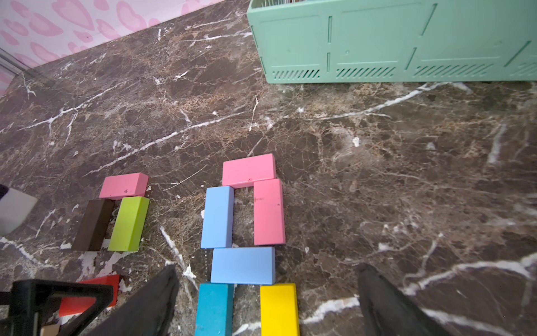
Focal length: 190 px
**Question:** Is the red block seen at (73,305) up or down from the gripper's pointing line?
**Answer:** For pointing at the red block seen at (73,305), the required vertical shift in the gripper's frame is down.

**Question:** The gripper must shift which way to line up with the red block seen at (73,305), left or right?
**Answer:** The red block seen at (73,305)? left.

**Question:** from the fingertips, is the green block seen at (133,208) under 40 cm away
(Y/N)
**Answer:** Y

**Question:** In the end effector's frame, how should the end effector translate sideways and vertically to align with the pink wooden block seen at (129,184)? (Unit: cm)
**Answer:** Move the gripper 18.2 cm left and 4.1 cm down.

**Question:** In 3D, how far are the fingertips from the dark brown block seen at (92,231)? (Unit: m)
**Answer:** It measures 0.263 m.

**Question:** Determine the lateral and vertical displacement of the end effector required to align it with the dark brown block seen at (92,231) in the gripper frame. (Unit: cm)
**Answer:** The sideways and vertical offset from the gripper's axis to the dark brown block seen at (92,231) is 22.1 cm left and 8.4 cm down.

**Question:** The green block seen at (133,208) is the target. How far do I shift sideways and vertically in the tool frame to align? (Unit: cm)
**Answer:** Aligning the claw with the green block seen at (133,208) in the end effector's frame takes 16.7 cm left and 5.8 cm down.

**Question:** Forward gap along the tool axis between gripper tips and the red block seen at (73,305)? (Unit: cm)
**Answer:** Close to 5.9 cm.

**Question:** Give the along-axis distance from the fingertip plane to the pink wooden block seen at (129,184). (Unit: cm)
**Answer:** About 14.9 cm, forward only.

